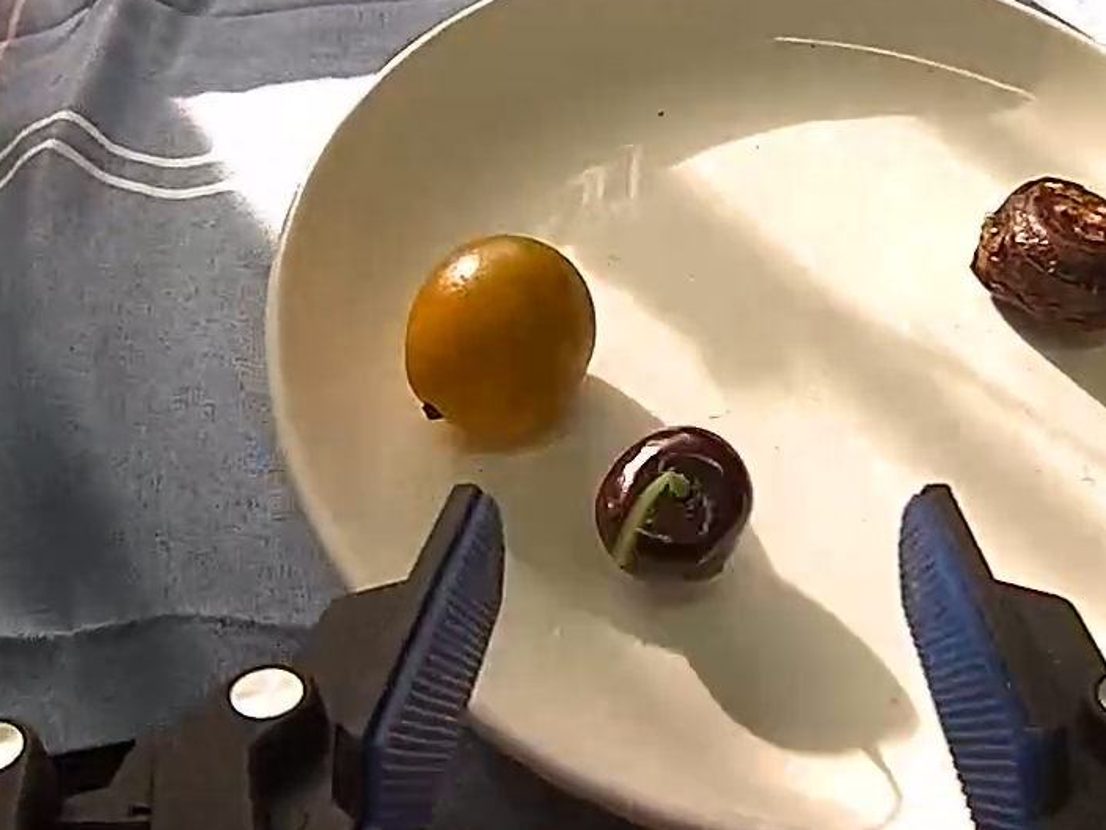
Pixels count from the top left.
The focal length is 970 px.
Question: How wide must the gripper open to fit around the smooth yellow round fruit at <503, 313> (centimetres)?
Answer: The smooth yellow round fruit at <503, 313>: about 3.7 cm.

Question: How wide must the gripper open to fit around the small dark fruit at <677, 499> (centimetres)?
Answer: The small dark fruit at <677, 499>: about 2.7 cm.

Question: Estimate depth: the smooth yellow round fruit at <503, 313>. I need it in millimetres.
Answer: About 182 mm from the camera.

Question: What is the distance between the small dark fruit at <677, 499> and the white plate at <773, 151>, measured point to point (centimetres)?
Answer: 13.3 cm

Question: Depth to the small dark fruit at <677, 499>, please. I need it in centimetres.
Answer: It's 16.3 cm away.

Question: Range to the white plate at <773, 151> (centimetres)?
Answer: Depth: 27.2 cm.

